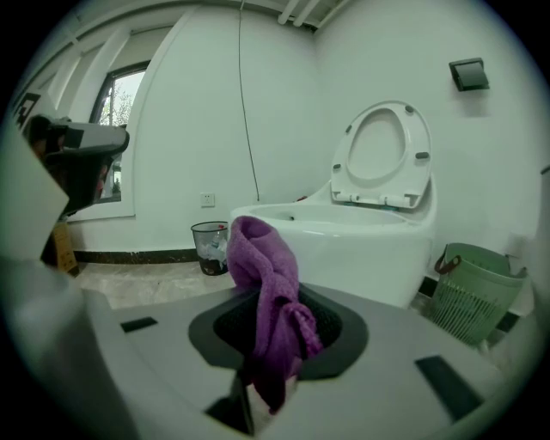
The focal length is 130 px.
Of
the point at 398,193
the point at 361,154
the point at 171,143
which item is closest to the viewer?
the point at 398,193

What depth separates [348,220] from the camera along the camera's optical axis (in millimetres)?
415

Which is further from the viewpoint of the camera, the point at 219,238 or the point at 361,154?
the point at 219,238

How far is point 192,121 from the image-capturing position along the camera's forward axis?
0.629 meters

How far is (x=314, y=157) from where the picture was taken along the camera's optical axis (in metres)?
1.003

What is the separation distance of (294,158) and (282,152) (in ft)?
0.349

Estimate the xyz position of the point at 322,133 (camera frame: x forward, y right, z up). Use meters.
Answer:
(0.994, 0.386, 0.758)

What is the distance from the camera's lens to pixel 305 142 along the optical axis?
95.1 cm

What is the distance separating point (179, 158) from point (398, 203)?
1080 mm

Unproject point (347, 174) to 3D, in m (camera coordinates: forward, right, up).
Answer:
(0.452, 0.264, 0.172)

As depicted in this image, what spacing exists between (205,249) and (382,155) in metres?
0.892

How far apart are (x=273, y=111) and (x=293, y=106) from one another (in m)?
0.195

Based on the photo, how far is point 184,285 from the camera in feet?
1.763

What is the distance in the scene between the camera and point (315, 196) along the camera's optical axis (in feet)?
1.721

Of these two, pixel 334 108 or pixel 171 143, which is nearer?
pixel 171 143

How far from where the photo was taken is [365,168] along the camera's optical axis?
15.84 inches

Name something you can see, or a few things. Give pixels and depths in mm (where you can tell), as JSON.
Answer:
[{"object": "bowl", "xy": [361, 245]}, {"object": "purple cloth", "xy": [271, 301], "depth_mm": 78}]

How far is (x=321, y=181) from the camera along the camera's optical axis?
3.523 ft
